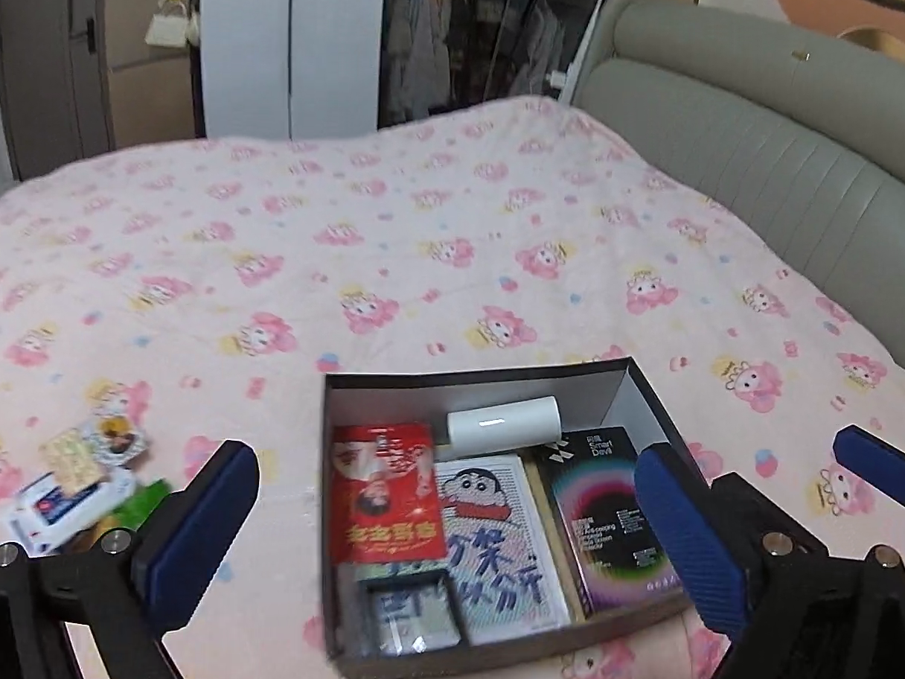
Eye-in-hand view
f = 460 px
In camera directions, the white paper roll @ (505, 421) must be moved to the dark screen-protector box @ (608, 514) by 9.0 cm right, 8.1 cm down and 4.1 cm back.
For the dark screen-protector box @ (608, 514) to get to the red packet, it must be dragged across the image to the left.
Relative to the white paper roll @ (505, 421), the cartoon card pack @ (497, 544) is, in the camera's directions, 1.2 cm left, 8.9 cm down and 6.7 cm back.
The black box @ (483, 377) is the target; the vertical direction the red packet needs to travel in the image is up.
